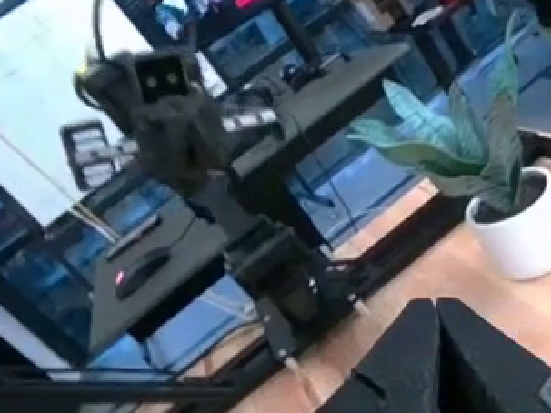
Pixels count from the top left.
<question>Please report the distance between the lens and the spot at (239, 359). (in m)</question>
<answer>0.79 m.</answer>
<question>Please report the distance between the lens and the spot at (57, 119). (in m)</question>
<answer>3.17 m.</answer>
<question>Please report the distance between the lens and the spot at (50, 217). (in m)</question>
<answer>3.27 m.</answer>
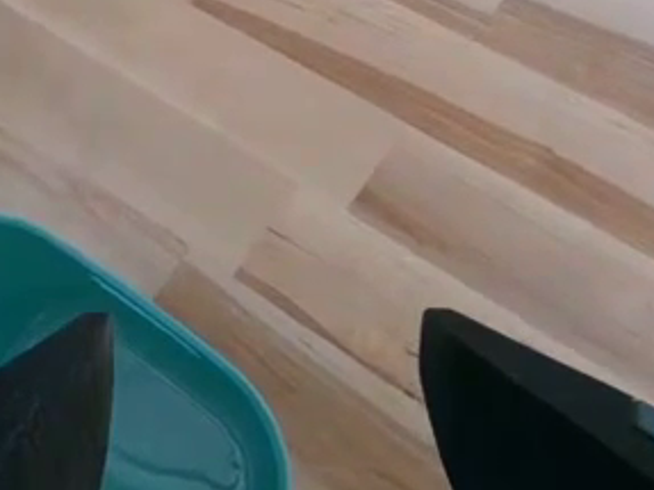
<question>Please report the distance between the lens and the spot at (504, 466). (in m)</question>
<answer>0.09 m.</answer>
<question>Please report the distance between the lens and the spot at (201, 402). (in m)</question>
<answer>0.28 m.</answer>
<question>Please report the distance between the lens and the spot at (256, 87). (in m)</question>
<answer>0.32 m.</answer>
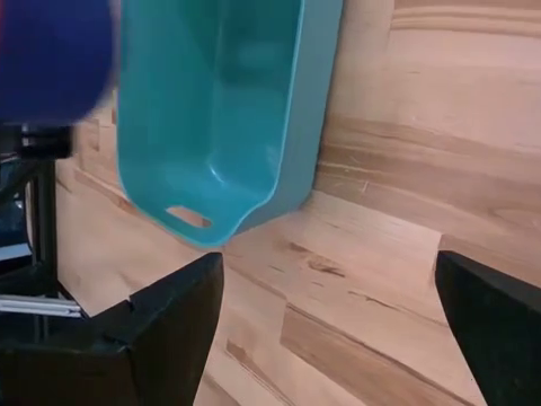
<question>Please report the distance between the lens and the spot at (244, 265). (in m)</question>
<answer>0.32 m.</answer>
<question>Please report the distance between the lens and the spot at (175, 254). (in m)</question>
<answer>0.40 m.</answer>
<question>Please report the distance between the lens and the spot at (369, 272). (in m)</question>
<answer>0.23 m.</answer>
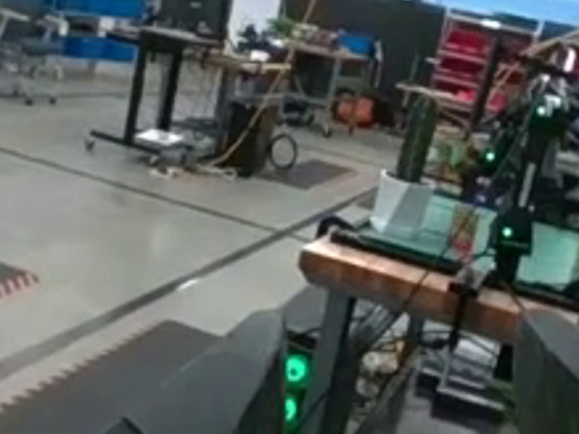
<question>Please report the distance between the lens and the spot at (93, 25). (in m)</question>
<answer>6.05 m.</answer>
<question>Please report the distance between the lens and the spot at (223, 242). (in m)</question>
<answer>4.80 m.</answer>
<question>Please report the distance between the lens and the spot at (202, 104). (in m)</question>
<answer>6.56 m.</answer>
